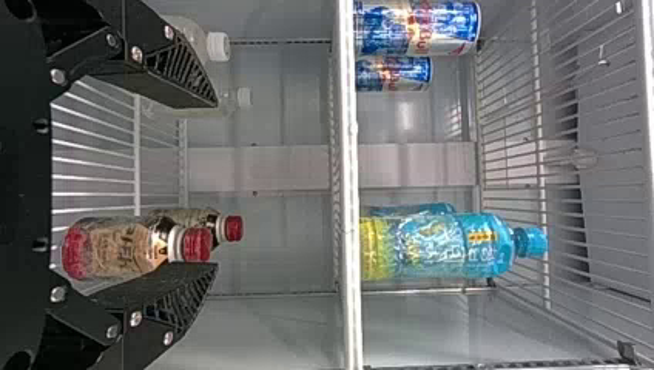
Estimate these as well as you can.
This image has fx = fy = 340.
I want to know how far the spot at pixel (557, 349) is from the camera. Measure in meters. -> 0.374 m
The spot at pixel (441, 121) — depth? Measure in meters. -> 0.663 m
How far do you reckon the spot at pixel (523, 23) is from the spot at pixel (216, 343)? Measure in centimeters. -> 67.0 cm
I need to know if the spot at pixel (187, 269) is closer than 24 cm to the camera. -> yes
